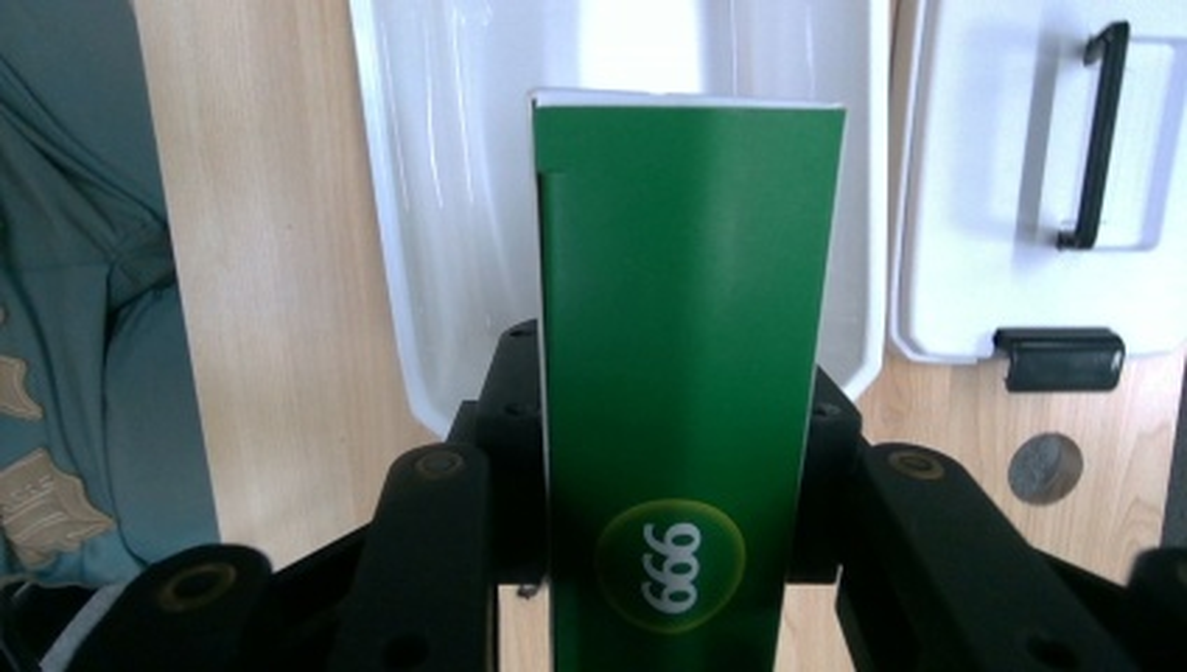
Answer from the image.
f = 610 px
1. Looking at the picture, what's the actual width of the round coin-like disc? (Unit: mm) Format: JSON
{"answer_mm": 48}
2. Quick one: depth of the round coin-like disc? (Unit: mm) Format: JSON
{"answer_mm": 381}
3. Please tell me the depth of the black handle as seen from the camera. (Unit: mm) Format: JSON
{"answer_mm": 304}
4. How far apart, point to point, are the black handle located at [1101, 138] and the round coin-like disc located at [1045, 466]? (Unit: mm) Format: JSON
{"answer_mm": 200}
